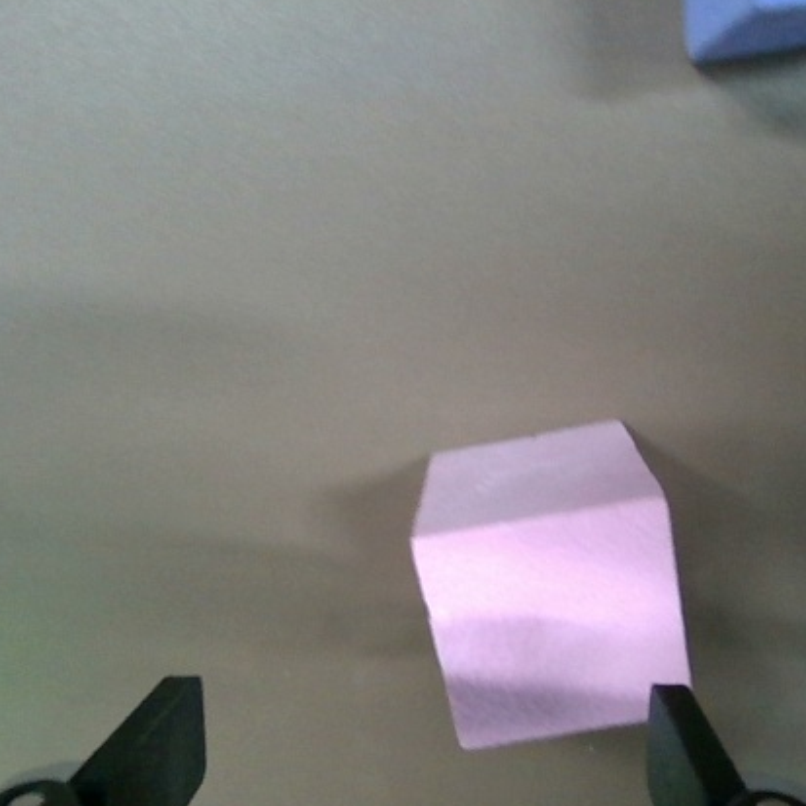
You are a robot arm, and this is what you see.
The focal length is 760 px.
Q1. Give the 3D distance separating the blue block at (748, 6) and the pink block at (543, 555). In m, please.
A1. 0.121

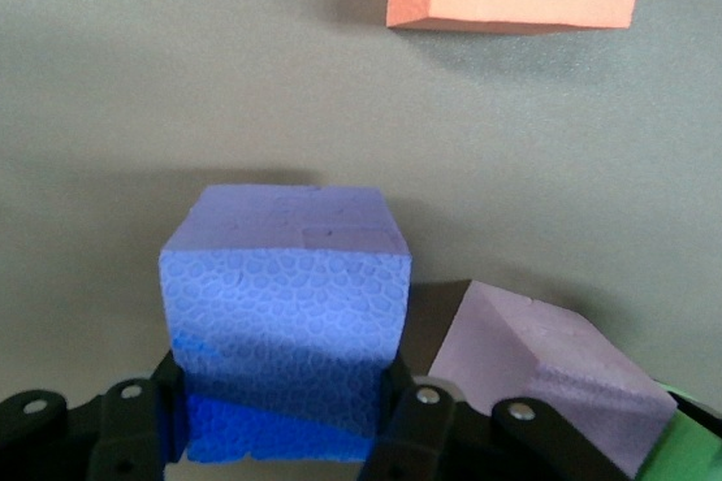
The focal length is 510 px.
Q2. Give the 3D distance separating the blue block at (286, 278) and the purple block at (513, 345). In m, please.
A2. 0.109

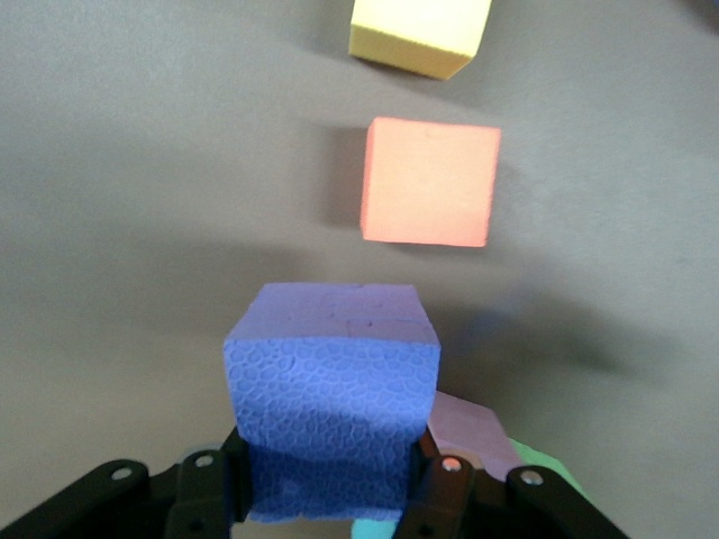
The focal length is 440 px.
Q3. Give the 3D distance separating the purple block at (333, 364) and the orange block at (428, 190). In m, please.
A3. 0.127

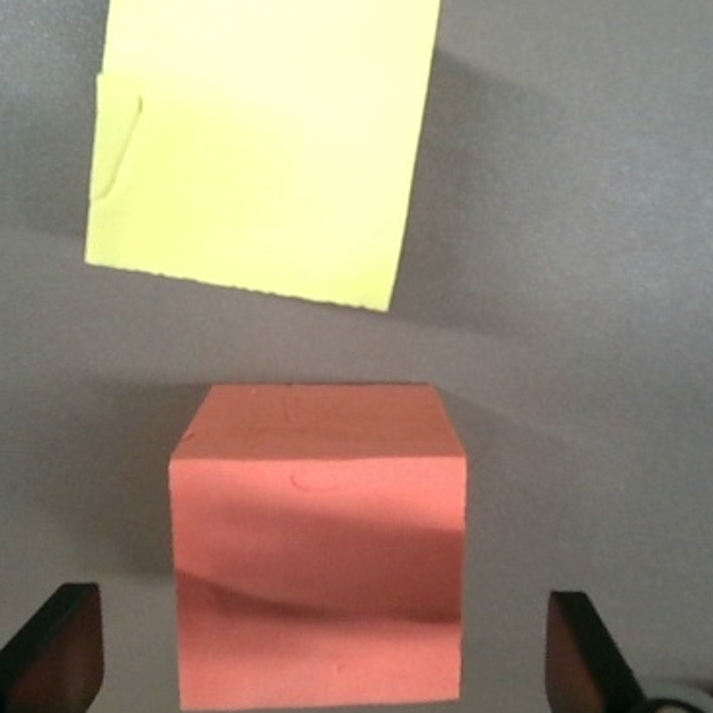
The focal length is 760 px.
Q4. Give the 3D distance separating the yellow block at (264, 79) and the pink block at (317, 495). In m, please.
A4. 0.082

